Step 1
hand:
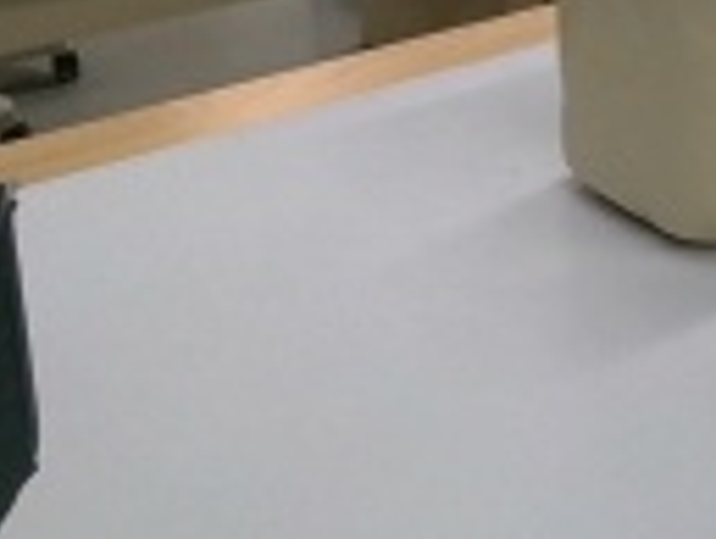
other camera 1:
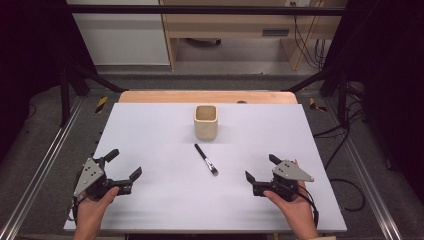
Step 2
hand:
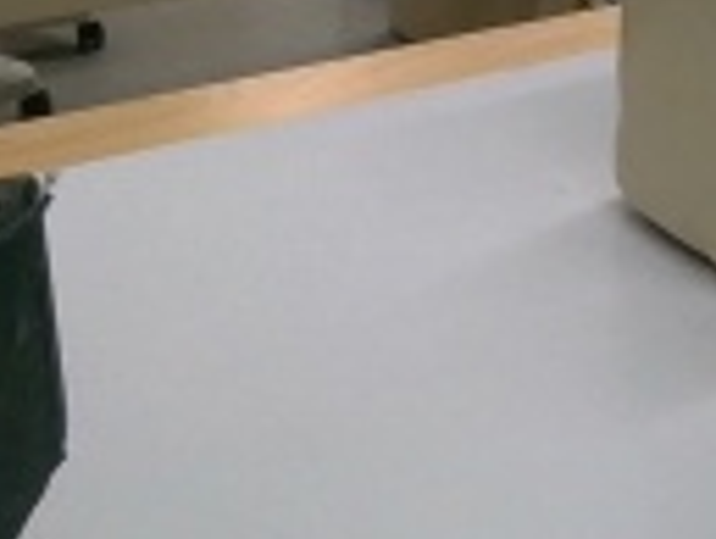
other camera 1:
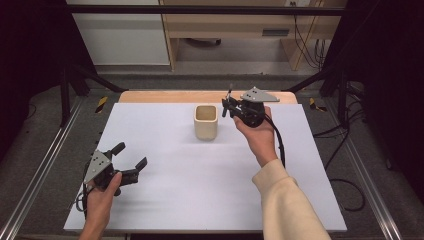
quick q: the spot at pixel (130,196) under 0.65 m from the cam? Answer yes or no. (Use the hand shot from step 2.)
yes
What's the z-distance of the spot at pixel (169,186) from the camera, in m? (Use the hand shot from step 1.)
0.432 m
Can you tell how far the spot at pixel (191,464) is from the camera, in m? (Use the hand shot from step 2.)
0.280 m
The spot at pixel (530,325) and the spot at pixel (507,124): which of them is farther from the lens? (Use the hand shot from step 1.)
the spot at pixel (507,124)
